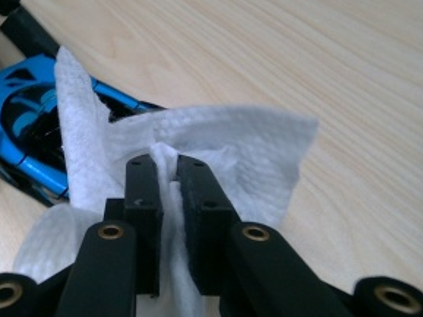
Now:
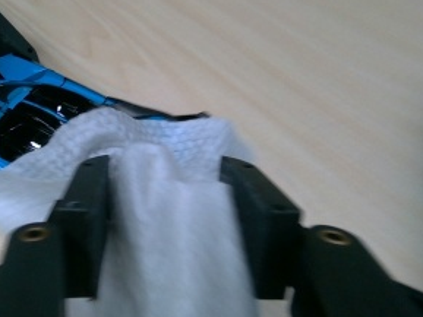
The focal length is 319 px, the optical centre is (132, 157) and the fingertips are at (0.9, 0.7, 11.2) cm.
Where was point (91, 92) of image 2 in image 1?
[124, 96]
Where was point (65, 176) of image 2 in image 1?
[111, 176]
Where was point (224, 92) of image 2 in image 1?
[250, 96]
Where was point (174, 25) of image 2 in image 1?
[197, 27]
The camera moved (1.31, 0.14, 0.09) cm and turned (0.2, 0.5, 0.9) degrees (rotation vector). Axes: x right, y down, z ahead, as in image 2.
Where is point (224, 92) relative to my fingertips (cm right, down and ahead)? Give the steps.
Match in image 1: (250, 96)
Lens distortion: small
Without the rotation = (250, 96) rotated by (-0.2, -0.5, -0.9) degrees = (246, 96)
Parallax in x = 246 - 224 = 22 px
Pixels from centre = 246 - 132 = 114 px
Depth = (focal length × move right - pixels from centre × move ahead) / parallax = (319 × 1.31 - 114 × 0.09) / 22 = (417.89 - 10.26) / 22 = 407.63 / 22 = 18.5 cm
Right of the camera = (x - centre x) × depth / focal length = (224 - 132) × 18.5 / 319 = 5.3 cm
Down from the camera = (y - centre y) × depth / focal length = (92 - 157) × 18.5 / 319 = -3.8 cm
Offset = (right, down, depth) - fingertips = (5.3, -3.8, 18.5) - (0.9, 0.7, 11.2) = (4.4, -4.5, 7.3) cm
Would closing now pinch that exact spot? no
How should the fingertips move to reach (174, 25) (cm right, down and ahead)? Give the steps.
Match in image 1: (197, 27)
Lens distortion: small
Without the rotation = (197, 27) rotated by (-0.2, -0.5, -0.9) degrees = (192, 28)
Parallax in x = 192 - 174 = 18 px
Pixels from centre = 192 - 132 = 60 px
Depth = (focal length × move right - pixels from centre × move ahead) / parallax = (319 × 1.31 - 60 × 0.09) / 18 = (417.89 - 5.4) / 18 = 412.49 / 18 = 22.9 cm
Right of the camera = (x - centre x) × depth / focal length = (174 - 132) × 22.9 / 319 = 3.0 cm
Down from the camera = (y - centre y) × depth / focal length = (25 - 157) × 22.9 / 319 = -9.5 cm
Offset = (right, down, depth) - fingertips = (3.0, -9.5, 22.9) - (0.9, 0.7, 11.2) = (2.1, -10.2, 11.7) cm
Would closing now pinch that exact spot? no
